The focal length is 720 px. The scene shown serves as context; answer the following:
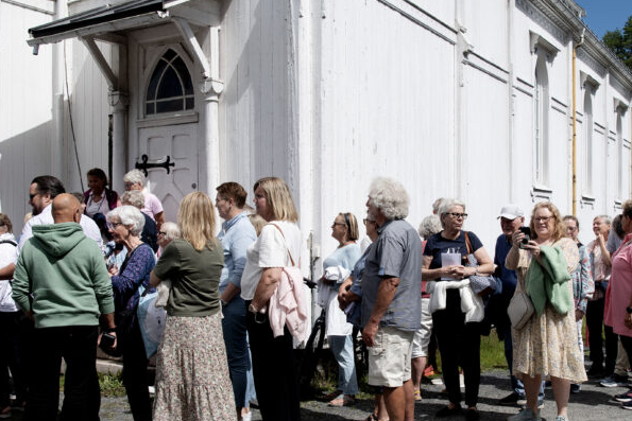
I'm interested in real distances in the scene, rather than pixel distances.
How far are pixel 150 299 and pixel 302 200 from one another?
9.90ft

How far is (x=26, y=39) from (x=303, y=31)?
4308 millimetres

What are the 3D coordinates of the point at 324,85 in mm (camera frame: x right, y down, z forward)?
(100, -1353, 7930)

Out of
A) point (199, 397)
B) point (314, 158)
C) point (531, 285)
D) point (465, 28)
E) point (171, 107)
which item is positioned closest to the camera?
point (199, 397)

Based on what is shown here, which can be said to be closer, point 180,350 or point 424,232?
point 180,350

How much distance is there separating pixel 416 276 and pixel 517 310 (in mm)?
1179

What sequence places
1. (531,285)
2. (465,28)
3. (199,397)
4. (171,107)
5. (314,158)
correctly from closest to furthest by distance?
1. (199,397)
2. (531,285)
3. (314,158)
4. (171,107)
5. (465,28)

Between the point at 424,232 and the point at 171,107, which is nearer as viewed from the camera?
the point at 424,232

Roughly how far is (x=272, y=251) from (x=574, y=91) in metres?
14.9

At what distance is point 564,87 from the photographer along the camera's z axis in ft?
56.9

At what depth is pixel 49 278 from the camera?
4.76 meters

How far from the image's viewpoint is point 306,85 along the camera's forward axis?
789 centimetres

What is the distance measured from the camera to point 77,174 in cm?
1001

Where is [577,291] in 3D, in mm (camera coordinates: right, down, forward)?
(2510, 774, 6763)

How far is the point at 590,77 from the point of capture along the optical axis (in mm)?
19646

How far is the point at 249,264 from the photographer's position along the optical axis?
5.12 m

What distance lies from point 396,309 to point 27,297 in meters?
2.42

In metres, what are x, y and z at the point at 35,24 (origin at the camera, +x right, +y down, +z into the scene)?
(-3.73, -2.47, 10.13)

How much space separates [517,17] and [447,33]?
4132 mm

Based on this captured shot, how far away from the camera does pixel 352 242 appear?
684cm

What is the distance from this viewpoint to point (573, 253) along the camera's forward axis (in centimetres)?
616

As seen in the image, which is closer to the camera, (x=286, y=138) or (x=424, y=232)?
(x=424, y=232)

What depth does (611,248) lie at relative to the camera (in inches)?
312
